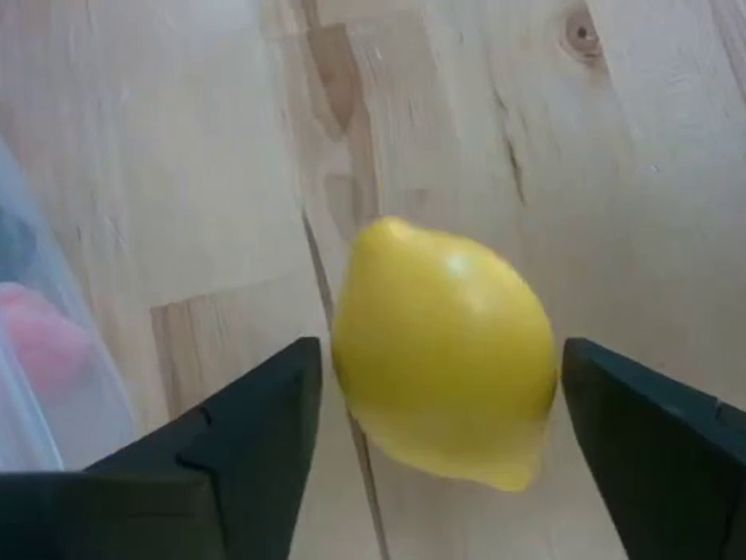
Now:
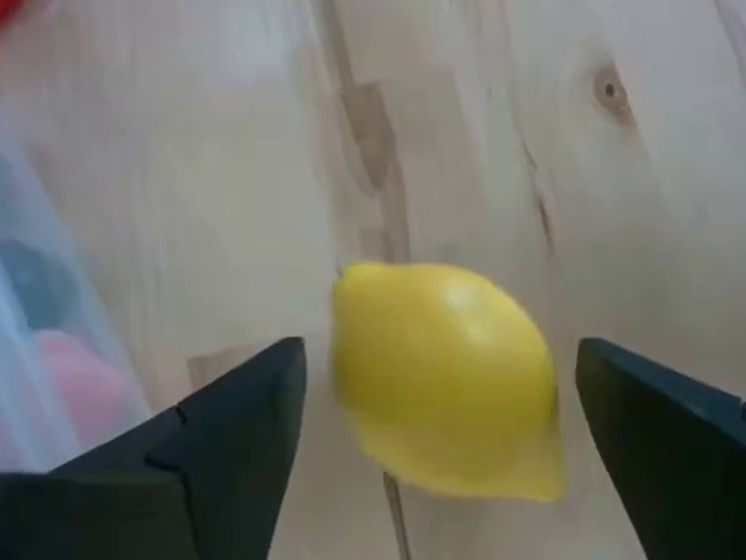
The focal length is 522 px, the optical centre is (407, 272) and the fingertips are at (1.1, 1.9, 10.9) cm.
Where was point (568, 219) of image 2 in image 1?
[540, 170]
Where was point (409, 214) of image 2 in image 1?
[377, 159]
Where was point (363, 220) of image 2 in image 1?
[329, 165]
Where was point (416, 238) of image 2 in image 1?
[384, 184]
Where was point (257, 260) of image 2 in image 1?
[220, 207]
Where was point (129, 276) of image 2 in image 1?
[87, 223]
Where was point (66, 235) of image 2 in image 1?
[20, 180]
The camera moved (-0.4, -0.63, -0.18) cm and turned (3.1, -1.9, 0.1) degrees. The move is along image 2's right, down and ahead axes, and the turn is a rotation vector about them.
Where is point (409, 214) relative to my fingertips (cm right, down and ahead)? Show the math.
In image 1: (377, 159)
Lens distortion: small
Without the rotation = (377, 159) rotated by (-3.1, 1.9, -0.1) degrees = (394, 188)
Shift in y = 188 - 214 = -26 px
Pixels from centre = 188 - 272 = -84 px
Depth = (focal length * move down - pixels from centre * move ahead) / shift = (522 * (-0.63) - (-84) * (-0.18)) / (-26) = (-328.86 - 15.12) / (-26) = -343.98 / (-26) = 13.2 cm
Right of the camera = (x - centre x) * depth / focal length = (409 - 407) * 13.2 / 522 = 0.1 cm
Down from the camera = (y - centre y) * depth / focal length = (214 - 272) * 13.2 / 522 = -1.5 cm
From the fingertips = (right, down, depth) - fingertips = (0.1, -1.5, 13.2) - (1.1, 1.9, 10.9) = (-1.0, -3.4, 2.3) cm
Between the fingers? no
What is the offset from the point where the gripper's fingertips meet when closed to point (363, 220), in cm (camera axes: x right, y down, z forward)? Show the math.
In image 1: (329, 165)
Lens distortion: small
Without the rotation = (329, 165) rotated by (-3.1, 1.9, -0.1) degrees = (347, 195)
Shift in y = 195 - 220 = -25 px
Pixels from centre = 195 - 272 = -77 px
Depth = (focal length * move down - pixels from centre * move ahead) / shift = (522 * (-0.63) - (-77) * (-0.18)) / (-25) = (-328.86 - 13.86) / (-25) = -342.72 / (-25) = 13.7 cm
Right of the camera = (x - centre x) * depth / focal length = (363 - 407) * 13.7 / 522 = -1.2 cm
Down from the camera = (y - centre y) * depth / focal length = (220 - 272) * 13.7 / 522 = -1.4 cm
From the fingertips = (right, down, depth) - fingertips = (-1.2, -1.4, 13.7) - (1.1, 1.9, 10.9) = (-2.3, -3.3, 2.8) cm
Between the fingers? no
